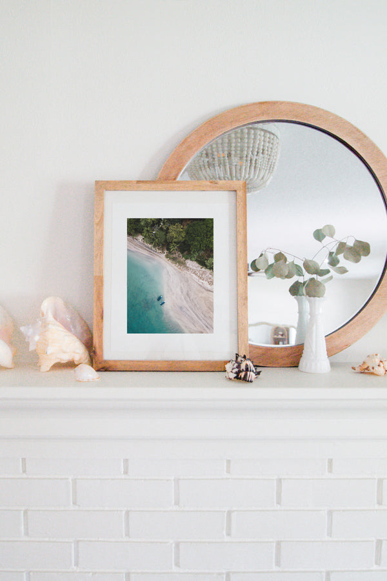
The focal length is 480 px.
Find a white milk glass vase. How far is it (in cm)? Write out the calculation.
Location: (315, 340)
Opposite edges: (314, 372), (315, 297)
Span in the image = √((315 - 314)² + (372 - 297)²) = 75 px
True span ≈ 15.5 cm
Distance = focal length × true span / span in the image = 480 × 15.5 / 75 = 99.2 cm
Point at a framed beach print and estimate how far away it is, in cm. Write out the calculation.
Location: (169, 275)
Opposite edges: (164, 369), (173, 181)
Span in the image = √((173 - 164)² + (369 - 181)²) = 188 px
True span ≈ 39.0 cm
Distance = focal length × true span / span in the image = 480 × 39.0 / 188 = 99.6 cm
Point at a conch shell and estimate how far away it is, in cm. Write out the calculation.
Location: (59, 335)
Opposite edges: (42, 303), (77, 365)
Span in the image = √((77 - 42)² + (365 - 303)²) = 71 px
True span ≈ 14.1 cm
Distance = focal length × true span / span in the image = 480 × 14.1 / 71 = 95.3 cm
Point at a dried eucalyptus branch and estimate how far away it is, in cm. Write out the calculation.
Location: (312, 264)
Opposite edges: (255, 272), (370, 247)
Span in the image = √((370 - 255)² + (272 - 247)²) = 118 px
True span ≈ 25.4 cm
Distance = focal length × true span / span in the image = 480 × 25.4 / 118 = 103.3 cm
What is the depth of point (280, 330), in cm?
104.1
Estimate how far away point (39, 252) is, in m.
1.06
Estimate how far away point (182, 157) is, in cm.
102.9
